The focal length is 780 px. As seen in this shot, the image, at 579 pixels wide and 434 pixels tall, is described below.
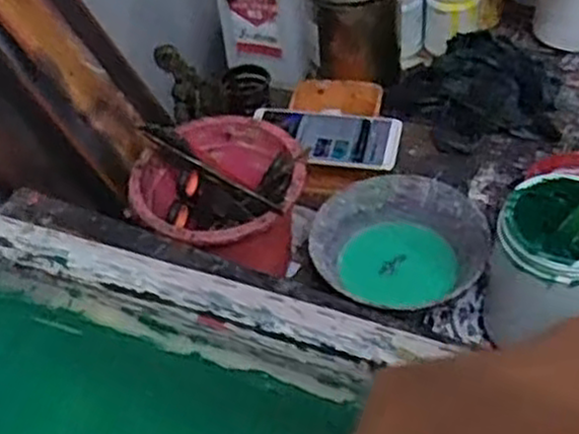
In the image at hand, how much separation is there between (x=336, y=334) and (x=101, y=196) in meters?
0.35

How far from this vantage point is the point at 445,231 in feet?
2.41

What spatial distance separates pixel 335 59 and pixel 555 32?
291mm

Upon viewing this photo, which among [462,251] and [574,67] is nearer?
[462,251]

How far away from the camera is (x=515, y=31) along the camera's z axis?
96.6cm

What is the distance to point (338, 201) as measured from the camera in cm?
74.8

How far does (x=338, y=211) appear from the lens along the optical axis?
747mm

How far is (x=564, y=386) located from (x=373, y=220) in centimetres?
49.1

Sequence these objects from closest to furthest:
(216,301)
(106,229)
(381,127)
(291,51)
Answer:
1. (216,301)
2. (106,229)
3. (381,127)
4. (291,51)

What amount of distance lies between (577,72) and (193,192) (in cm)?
52.5

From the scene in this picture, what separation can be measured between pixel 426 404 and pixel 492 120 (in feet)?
2.08

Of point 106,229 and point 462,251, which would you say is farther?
point 462,251

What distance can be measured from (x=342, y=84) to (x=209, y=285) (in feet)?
1.44

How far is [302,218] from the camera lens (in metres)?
0.80

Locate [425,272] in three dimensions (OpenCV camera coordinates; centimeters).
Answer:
(12.9, 5.2, 73.8)

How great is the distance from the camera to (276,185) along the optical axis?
2.226ft

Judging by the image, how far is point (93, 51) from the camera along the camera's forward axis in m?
0.75

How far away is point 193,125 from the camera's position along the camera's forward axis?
2.360 ft

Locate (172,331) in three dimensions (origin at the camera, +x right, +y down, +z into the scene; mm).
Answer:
(-77, 76, 516)

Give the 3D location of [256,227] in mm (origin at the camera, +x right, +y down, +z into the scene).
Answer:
(-27, 9, 636)

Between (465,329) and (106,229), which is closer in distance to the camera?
(106,229)

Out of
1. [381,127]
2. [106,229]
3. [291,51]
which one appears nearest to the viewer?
[106,229]

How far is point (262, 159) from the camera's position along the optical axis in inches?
29.12
